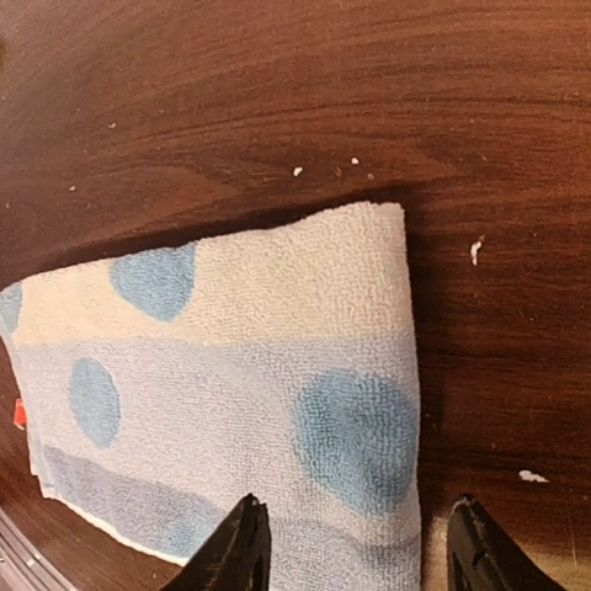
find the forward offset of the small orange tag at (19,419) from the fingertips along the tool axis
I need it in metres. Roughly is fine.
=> 0.10
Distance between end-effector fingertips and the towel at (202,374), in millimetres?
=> 75
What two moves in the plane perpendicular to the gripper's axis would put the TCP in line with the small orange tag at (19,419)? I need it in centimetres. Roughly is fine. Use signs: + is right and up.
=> (-23, -8)
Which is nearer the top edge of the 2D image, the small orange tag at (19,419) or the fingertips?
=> the small orange tag at (19,419)
